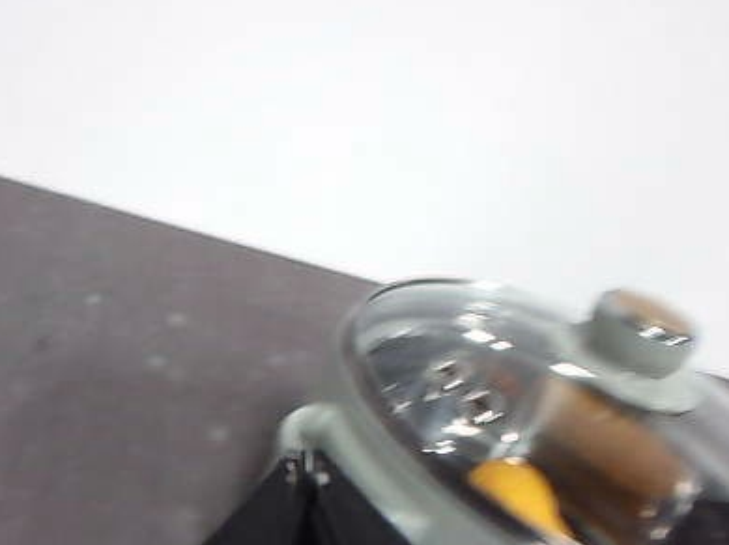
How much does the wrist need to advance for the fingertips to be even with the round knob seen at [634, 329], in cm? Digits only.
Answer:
22.2
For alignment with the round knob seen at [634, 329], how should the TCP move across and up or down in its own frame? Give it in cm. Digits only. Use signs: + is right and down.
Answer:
[+14.0, +6.4]
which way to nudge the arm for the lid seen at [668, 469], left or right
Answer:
right
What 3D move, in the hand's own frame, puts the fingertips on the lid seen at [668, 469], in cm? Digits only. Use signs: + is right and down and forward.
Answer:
[+18.8, +16.3, +27.1]
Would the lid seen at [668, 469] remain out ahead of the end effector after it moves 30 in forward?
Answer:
No
